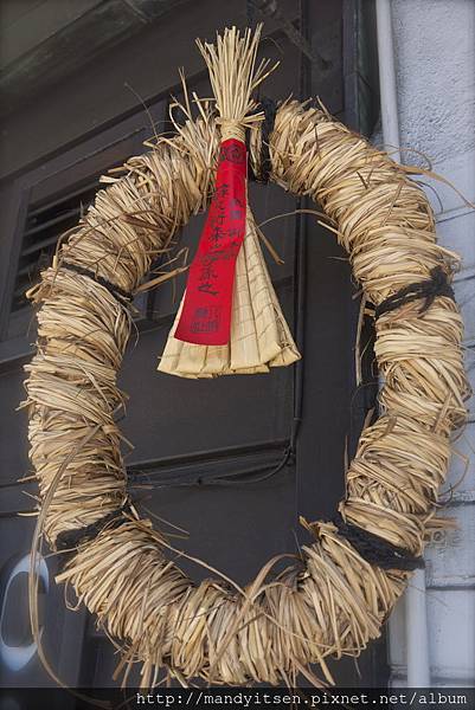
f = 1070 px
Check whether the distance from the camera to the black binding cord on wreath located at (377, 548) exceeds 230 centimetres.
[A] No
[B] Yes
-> [A]
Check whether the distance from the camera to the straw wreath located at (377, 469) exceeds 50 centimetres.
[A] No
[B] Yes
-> [B]
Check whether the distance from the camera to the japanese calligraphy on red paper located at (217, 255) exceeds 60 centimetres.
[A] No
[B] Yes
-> [B]
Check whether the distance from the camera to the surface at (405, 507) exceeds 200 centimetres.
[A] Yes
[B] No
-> [B]
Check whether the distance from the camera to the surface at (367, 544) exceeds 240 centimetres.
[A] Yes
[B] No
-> [B]
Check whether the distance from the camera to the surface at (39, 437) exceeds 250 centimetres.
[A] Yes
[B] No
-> [B]
